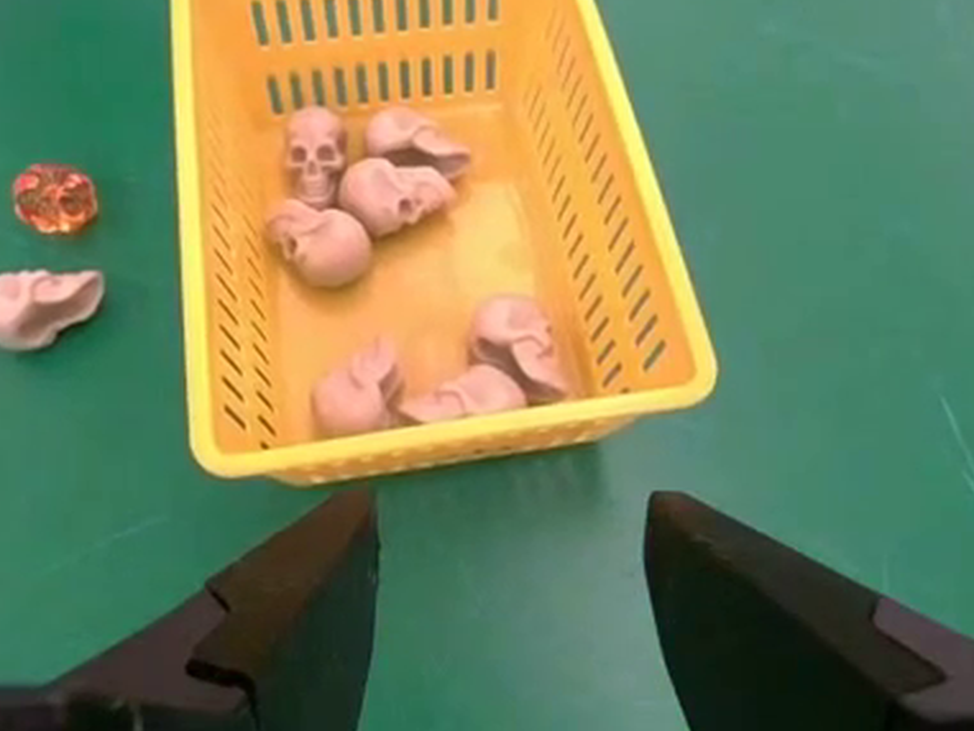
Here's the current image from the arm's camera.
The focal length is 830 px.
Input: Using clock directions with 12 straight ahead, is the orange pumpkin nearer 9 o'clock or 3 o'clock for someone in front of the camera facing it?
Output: 3 o'clock
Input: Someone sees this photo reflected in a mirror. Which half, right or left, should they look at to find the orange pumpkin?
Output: Right
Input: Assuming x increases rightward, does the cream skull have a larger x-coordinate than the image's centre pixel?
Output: No
